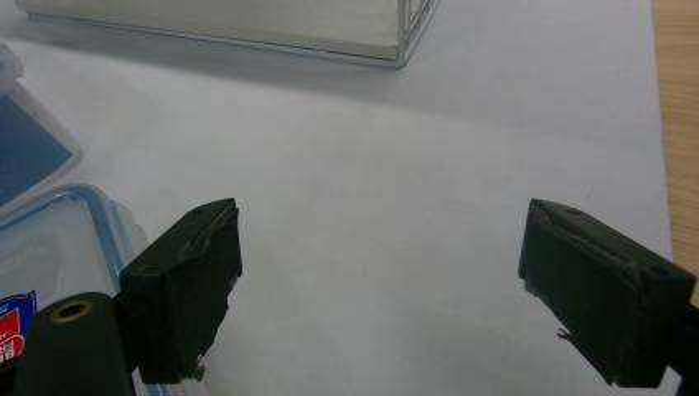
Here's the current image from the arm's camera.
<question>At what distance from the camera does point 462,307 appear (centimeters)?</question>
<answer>~14.5 cm</answer>
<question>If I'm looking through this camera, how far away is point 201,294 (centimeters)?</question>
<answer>~7.5 cm</answer>
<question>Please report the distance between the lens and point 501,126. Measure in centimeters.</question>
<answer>~20.0 cm</answer>
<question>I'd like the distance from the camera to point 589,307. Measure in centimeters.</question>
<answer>~7.2 cm</answer>
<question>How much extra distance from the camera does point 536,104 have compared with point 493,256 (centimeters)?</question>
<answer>~5.0 cm</answer>
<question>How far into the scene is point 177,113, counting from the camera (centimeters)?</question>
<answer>~23.9 cm</answer>
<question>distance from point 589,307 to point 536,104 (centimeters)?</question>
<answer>~16.6 cm</answer>
